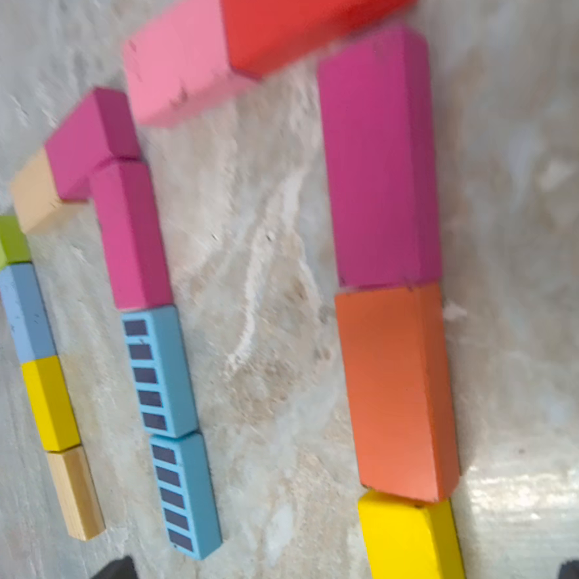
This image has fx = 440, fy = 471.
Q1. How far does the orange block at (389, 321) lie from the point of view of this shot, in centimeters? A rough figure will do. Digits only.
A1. 13

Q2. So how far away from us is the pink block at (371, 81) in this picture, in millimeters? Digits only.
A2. 118

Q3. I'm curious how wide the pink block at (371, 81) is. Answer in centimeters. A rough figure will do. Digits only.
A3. 3

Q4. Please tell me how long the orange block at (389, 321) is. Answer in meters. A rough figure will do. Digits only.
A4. 0.06

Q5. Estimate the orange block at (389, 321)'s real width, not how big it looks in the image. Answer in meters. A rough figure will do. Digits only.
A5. 0.03

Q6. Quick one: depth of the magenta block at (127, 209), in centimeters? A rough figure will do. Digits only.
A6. 20

